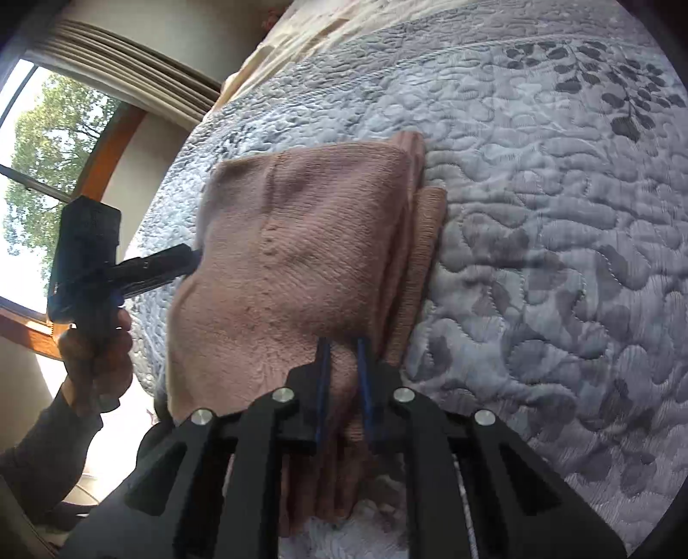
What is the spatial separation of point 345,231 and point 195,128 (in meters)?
0.875

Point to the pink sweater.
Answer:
[300, 240]

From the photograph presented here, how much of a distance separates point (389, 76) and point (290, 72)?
30.4 cm

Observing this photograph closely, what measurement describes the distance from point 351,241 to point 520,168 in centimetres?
12.3

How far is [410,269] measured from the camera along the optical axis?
0.148 m

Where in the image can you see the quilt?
(537, 214)

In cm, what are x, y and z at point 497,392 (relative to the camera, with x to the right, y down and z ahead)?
(7.6, 5.5, 10.8)

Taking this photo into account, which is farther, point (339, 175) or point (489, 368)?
point (339, 175)

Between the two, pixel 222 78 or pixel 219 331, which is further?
pixel 222 78

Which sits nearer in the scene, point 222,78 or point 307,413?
point 307,413

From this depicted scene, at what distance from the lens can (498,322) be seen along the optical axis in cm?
11.8

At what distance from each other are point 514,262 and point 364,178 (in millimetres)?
94

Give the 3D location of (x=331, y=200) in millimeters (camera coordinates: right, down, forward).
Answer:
(-7, -46, 143)

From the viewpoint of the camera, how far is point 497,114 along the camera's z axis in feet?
0.508

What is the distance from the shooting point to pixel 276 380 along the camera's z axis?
0.124 m

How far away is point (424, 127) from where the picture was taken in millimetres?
202

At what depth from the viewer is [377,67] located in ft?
0.996

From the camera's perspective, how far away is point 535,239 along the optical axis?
11.6 centimetres

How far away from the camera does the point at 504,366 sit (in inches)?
4.33
